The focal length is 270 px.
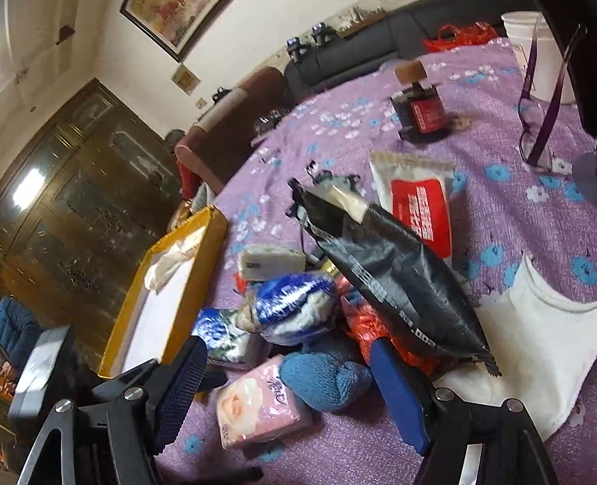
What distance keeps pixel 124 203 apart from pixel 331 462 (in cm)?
348.4

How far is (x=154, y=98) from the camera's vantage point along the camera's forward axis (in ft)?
8.267

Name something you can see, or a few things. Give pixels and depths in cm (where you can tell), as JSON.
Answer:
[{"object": "red-labelled pouch", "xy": [421, 207], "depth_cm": 17.2}, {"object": "pink tissue pack", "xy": [260, 402], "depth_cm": 16.4}, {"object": "yellow-rimmed tray", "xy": [170, 289], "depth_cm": 44.9}, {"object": "black bag", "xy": [400, 280], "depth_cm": 10.9}, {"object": "white cloth", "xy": [543, 340]}, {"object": "blue-and-white pack", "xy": [295, 297], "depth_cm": 17.2}]

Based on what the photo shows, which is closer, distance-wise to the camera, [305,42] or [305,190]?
[305,190]

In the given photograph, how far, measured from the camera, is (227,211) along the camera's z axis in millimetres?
526

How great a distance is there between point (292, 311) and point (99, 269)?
332.1 centimetres

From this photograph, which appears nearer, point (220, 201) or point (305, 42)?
point (220, 201)

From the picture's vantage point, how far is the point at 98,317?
2.444m

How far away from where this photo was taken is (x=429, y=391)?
7.1cm

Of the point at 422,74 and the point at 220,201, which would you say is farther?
the point at 220,201

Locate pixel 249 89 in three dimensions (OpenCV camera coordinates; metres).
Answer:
(-0.318, -1.049, 1.586)

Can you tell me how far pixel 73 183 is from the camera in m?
2.272

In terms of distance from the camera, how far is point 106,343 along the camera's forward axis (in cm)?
246.8

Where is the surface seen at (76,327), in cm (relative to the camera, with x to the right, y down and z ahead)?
(-262.7, 93.2, 222.3)

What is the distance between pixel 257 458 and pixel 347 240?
177 millimetres

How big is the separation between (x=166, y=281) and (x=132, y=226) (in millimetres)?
2991

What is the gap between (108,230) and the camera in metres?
2.618

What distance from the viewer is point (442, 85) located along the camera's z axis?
33.9 centimetres
